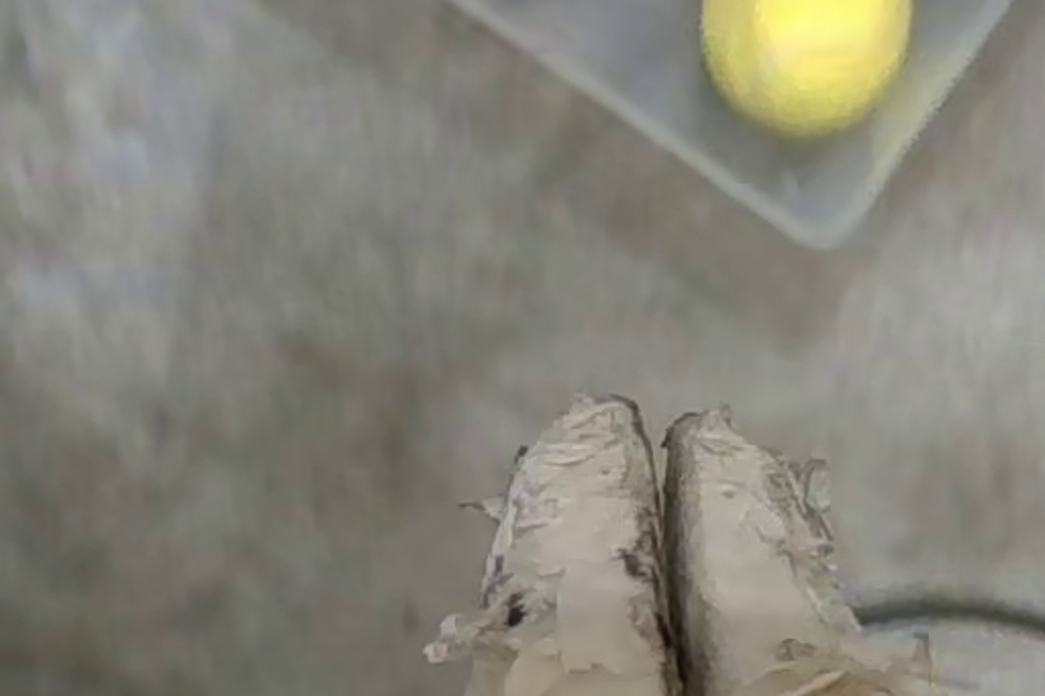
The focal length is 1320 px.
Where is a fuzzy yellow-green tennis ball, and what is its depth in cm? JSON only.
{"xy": [805, 9], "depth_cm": 38.8}
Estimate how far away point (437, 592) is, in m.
0.513
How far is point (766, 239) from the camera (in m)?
0.468
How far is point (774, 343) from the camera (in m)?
0.477
